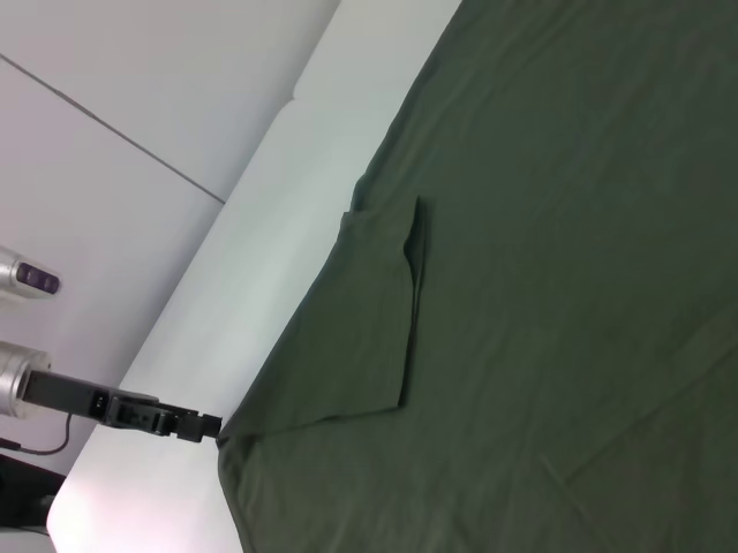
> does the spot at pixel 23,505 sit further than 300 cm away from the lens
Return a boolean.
false
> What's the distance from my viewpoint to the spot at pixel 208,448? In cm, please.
61.1 cm
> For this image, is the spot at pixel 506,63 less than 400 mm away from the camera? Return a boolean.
false
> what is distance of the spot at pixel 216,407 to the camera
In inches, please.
25.0 in
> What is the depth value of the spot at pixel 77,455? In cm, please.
86.0 cm
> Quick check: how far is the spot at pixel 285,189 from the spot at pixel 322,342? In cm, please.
26.1 cm
